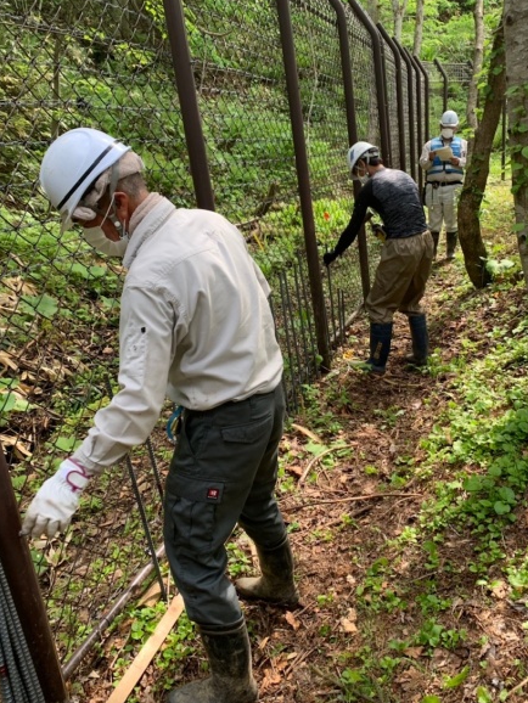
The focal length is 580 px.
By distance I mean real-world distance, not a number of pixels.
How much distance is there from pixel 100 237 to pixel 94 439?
0.70 meters

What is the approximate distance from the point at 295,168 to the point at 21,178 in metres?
2.14

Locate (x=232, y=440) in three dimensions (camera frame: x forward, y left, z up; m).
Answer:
(2.09, 0.11, -0.32)

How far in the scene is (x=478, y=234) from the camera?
6292mm

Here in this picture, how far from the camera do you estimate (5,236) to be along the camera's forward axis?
420cm

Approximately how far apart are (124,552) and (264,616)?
78 centimetres

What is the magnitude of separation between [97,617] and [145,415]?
4.67 ft

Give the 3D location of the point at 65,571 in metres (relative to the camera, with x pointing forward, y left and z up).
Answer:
(3.04, 1.03, -1.13)

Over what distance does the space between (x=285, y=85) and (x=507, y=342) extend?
8.96 ft

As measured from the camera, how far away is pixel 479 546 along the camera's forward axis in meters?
2.82

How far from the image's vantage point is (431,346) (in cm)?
568

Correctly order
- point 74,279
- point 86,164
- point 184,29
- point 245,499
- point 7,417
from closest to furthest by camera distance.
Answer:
point 86,164
point 245,499
point 184,29
point 7,417
point 74,279

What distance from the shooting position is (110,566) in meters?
2.95

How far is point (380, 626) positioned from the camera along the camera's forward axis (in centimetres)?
264

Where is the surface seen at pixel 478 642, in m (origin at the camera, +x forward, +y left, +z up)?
(2.39, -0.87, -1.18)

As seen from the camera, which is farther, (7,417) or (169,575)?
(7,417)

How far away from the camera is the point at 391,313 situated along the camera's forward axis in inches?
202

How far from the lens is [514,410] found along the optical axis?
3635mm

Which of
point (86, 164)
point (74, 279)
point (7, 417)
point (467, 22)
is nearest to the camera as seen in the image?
point (86, 164)

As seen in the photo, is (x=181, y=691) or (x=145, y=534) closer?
(x=181, y=691)

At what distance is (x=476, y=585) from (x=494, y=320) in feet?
11.1

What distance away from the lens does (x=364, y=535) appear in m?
3.24
